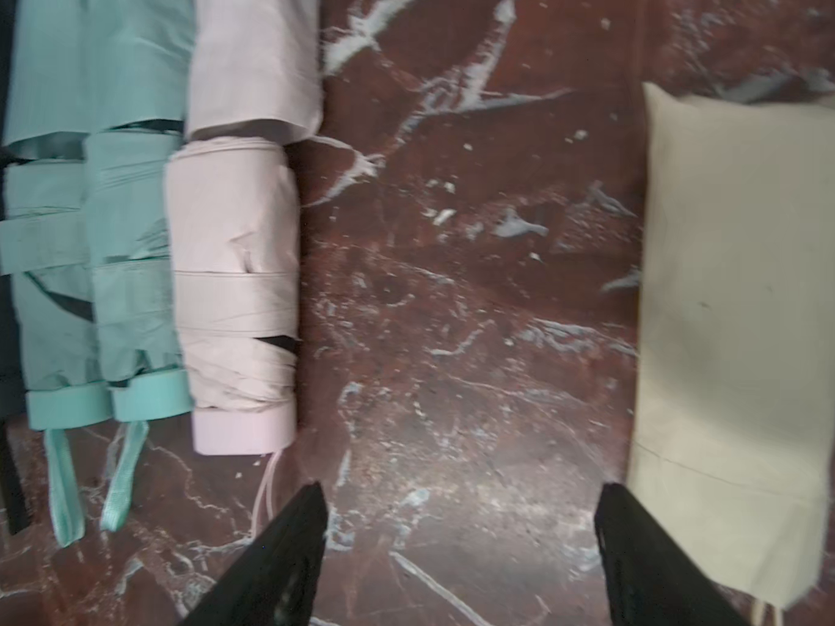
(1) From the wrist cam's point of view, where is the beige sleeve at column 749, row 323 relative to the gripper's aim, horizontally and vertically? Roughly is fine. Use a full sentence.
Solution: Lining the jaws up with the beige sleeve requires a translation of 4 inches to the right and 0 inches up.
